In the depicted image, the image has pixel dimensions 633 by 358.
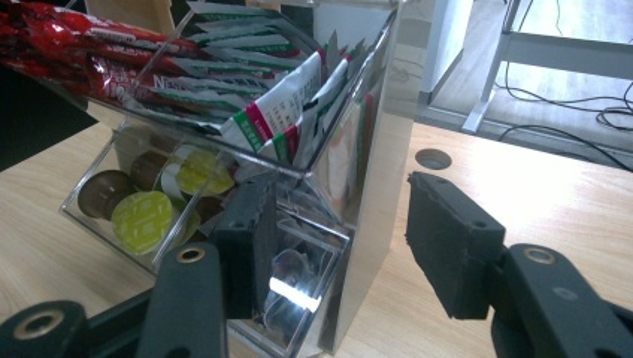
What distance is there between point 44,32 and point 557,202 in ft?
1.634

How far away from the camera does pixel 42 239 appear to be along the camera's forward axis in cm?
37.3

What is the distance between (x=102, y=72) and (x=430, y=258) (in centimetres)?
19.1

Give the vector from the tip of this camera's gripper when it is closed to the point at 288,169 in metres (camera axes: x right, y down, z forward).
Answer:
(-0.020, -0.010, 0.022)

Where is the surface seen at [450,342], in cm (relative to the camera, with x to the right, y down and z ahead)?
(11.3, 13.9, 27.2)

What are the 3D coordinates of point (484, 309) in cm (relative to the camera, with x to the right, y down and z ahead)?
(3.9, 3.0, 7.5)

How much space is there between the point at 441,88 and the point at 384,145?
2.022 m

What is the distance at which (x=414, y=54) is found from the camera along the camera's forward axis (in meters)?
0.187

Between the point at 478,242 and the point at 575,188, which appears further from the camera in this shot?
the point at 575,188

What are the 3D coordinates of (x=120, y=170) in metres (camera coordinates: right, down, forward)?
(-0.197, -0.008, 0.326)

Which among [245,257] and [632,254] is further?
[632,254]

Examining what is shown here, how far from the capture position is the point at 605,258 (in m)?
0.325

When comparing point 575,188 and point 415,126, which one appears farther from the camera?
point 415,126

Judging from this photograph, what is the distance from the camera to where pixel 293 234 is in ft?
0.807

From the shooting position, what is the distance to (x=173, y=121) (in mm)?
167

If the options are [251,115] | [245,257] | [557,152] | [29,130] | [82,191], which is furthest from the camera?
[557,152]

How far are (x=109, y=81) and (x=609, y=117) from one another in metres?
2.285

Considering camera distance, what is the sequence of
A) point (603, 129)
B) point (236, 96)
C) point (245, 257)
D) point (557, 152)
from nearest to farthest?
point (245, 257) → point (236, 96) → point (557, 152) → point (603, 129)

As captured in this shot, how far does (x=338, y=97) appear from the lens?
154mm

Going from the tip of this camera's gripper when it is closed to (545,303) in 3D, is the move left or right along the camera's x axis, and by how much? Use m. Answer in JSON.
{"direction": "right", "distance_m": 0.029}

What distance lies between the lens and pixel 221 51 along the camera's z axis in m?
0.208

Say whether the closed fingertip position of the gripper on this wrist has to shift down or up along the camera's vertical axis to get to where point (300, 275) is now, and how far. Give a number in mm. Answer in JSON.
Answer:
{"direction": "down", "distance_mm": 61}

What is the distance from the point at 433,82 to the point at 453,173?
156.3 cm

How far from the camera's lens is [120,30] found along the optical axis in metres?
0.176

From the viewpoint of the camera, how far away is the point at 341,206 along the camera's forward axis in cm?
19.3

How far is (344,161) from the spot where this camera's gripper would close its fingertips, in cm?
6.1

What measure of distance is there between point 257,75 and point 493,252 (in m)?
0.157
